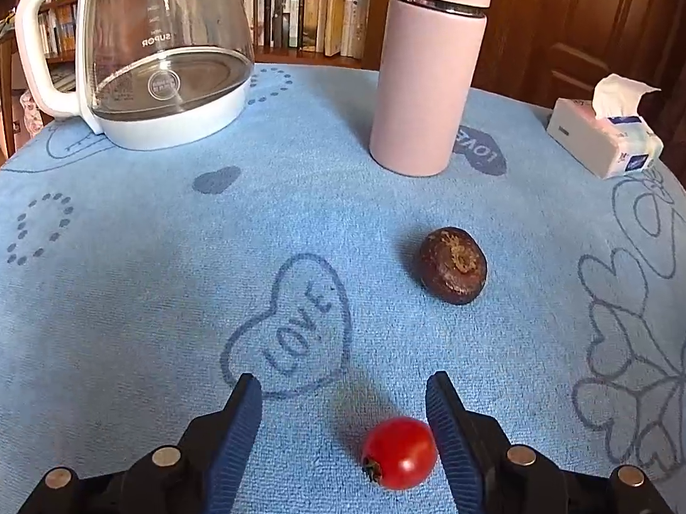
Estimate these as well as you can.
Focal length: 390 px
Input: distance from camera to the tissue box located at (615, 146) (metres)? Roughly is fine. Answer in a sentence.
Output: In this image, the depth of the tissue box located at (615, 146) is roughly 0.29 metres.
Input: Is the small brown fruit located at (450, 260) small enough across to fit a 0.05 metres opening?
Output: Yes.
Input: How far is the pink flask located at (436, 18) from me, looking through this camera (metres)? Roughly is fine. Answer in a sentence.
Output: In this image, the depth of the pink flask located at (436, 18) is roughly 0.19 metres.
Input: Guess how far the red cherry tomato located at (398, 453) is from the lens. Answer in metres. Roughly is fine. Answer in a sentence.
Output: The distance from the camera to the red cherry tomato located at (398, 453) is 0.13 metres.
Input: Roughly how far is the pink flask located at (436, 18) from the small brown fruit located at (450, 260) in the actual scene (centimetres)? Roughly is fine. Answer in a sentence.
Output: As the crow flies, the pink flask located at (436, 18) to the small brown fruit located at (450, 260) is 14 centimetres.
